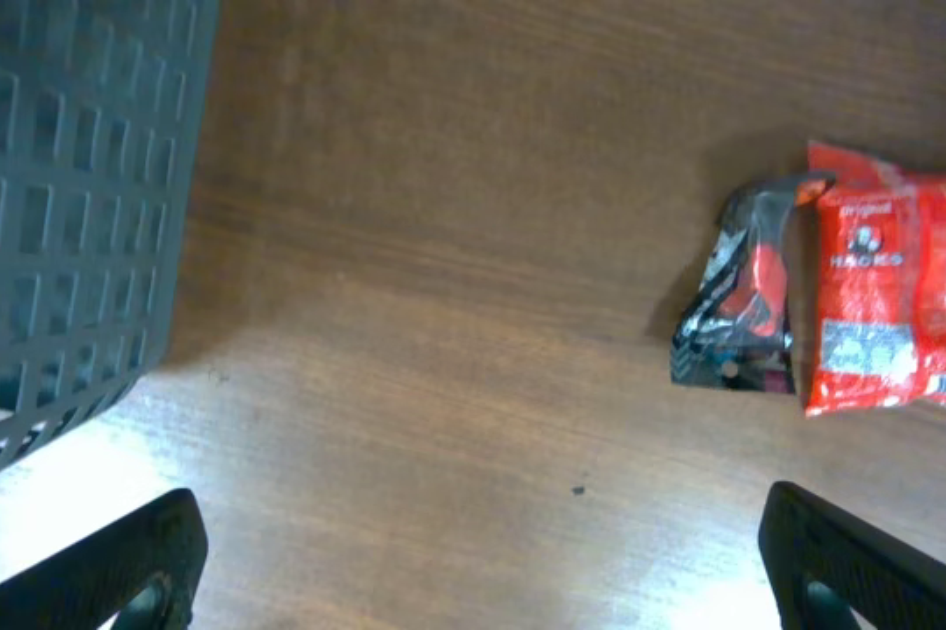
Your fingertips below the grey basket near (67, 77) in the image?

yes

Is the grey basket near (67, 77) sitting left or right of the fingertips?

left

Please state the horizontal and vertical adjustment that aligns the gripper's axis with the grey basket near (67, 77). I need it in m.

left by 0.167 meters / up by 0.059 meters

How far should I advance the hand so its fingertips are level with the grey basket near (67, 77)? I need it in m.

0.172 meters

